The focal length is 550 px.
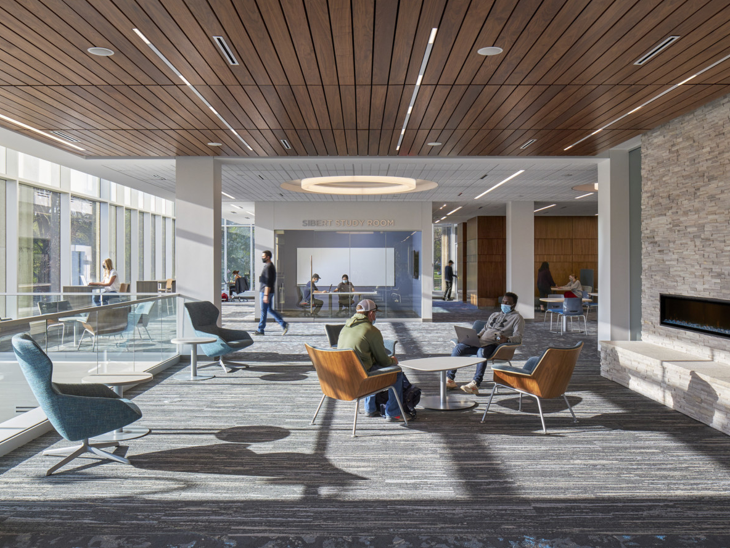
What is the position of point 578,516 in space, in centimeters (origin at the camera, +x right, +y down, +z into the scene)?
(140, 159, 355)

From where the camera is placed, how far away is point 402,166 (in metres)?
10.9

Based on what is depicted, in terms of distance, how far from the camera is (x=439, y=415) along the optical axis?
6.12m

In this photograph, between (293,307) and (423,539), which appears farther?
(293,307)

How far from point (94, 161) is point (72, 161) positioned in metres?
0.39

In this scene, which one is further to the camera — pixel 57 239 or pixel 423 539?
pixel 57 239

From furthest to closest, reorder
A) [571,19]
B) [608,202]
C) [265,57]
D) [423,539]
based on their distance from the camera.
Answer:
1. [608,202]
2. [265,57]
3. [571,19]
4. [423,539]

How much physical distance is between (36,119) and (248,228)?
2206 centimetres

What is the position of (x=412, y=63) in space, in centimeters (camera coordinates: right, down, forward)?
(45, -198, 513)

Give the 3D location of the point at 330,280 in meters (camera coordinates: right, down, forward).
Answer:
(-1.03, 0.19, 16.89)

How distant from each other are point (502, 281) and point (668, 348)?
14604 millimetres

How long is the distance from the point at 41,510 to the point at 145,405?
2.88 m

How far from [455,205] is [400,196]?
297cm

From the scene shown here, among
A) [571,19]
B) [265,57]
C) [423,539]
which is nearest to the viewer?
[423,539]

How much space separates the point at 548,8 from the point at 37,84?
17.3 feet

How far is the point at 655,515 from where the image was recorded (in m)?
3.52

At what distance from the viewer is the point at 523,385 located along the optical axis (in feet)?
18.2

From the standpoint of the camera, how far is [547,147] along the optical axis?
29.7 feet

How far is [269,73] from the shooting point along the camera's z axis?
553 cm

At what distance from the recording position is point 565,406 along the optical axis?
20.8 ft

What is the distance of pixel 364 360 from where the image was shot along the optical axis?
569cm

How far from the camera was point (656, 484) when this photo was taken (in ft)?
13.2

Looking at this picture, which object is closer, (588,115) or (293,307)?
(588,115)
